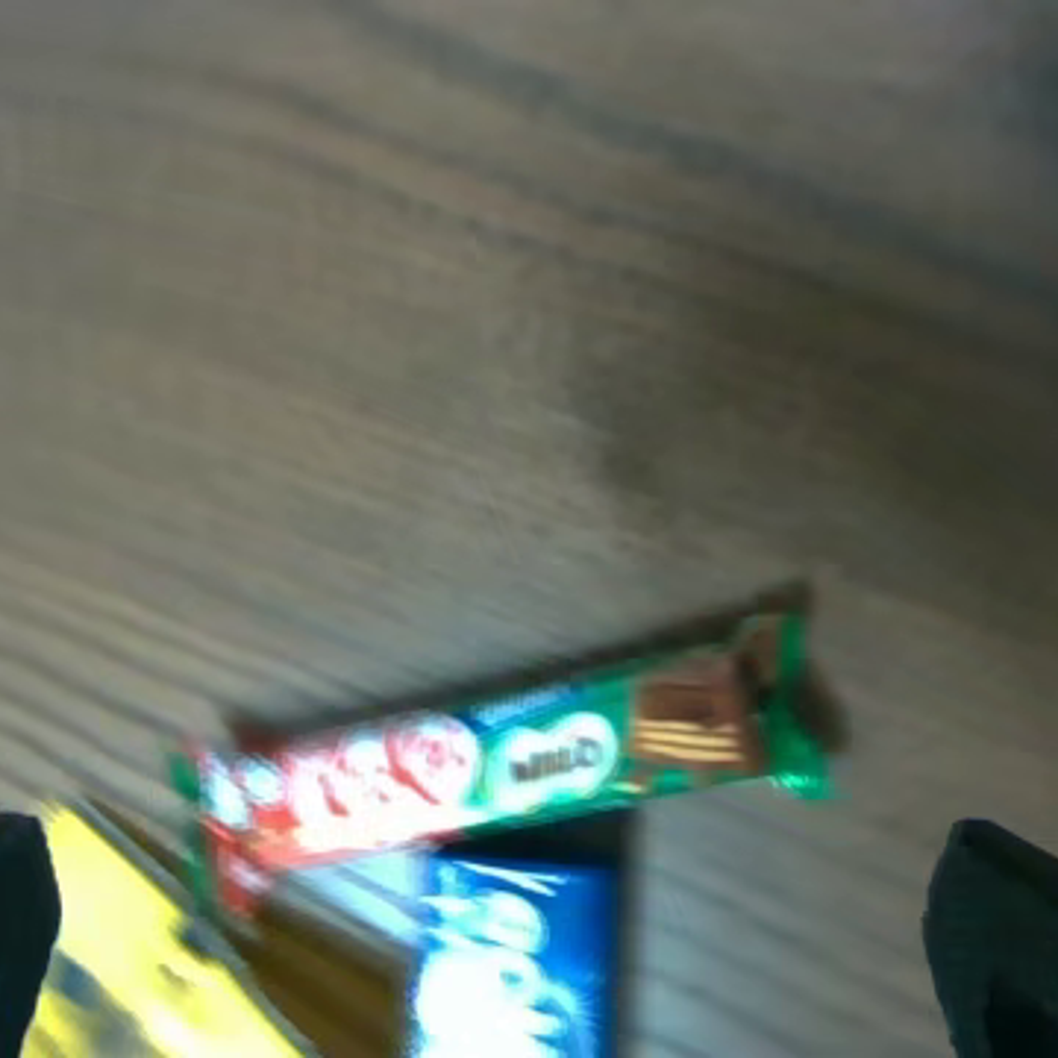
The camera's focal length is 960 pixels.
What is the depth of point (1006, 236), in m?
0.201
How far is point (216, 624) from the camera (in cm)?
23.4
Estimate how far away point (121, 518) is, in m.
0.241
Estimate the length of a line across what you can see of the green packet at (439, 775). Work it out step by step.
Real size ≈ 13.4 cm
Opposite edges: (198, 824), (794, 705)
Apparent size = √((794 − 198)² + (824 − 705)²) = 608 px
